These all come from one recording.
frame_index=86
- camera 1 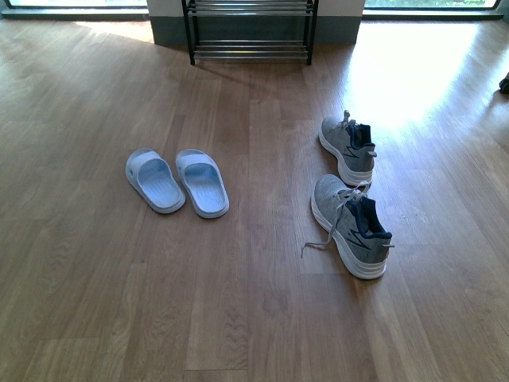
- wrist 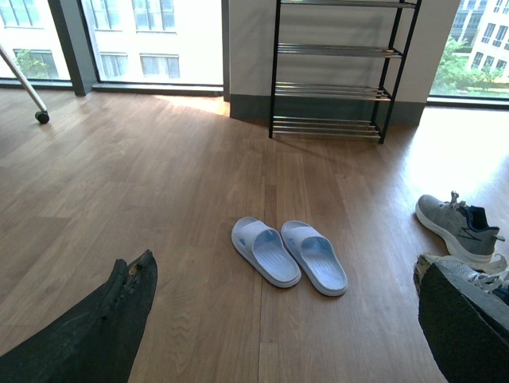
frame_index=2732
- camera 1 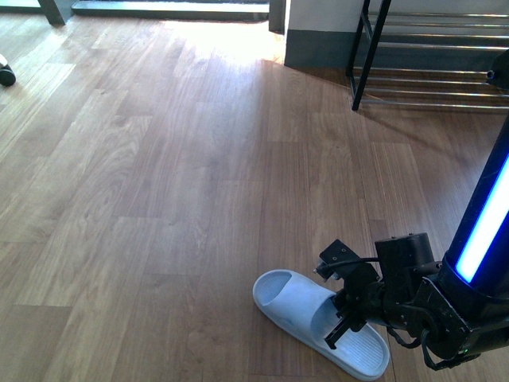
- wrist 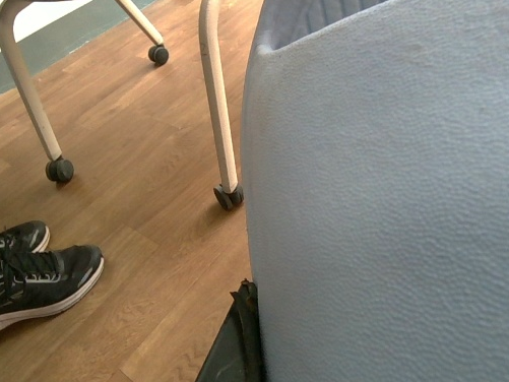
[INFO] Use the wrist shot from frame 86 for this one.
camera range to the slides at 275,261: 0.8 m.
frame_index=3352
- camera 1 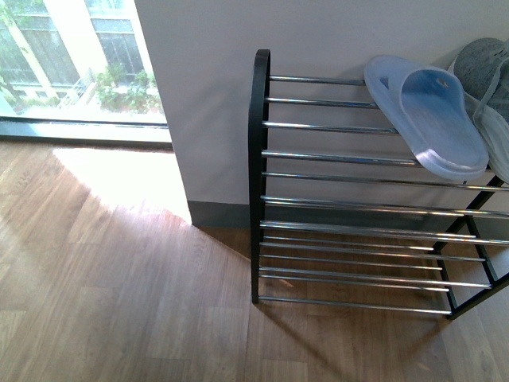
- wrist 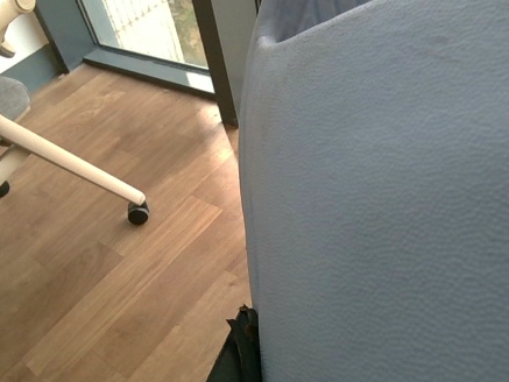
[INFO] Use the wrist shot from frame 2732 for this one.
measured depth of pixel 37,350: 0.6 m.
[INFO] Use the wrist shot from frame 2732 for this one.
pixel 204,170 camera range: 0.8 m.
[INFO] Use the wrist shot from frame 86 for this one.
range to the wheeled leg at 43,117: 1.5 m.
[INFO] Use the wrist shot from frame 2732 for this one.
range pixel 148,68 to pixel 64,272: 0.8 m.
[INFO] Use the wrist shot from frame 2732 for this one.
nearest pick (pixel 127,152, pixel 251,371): Pixel 251,371.
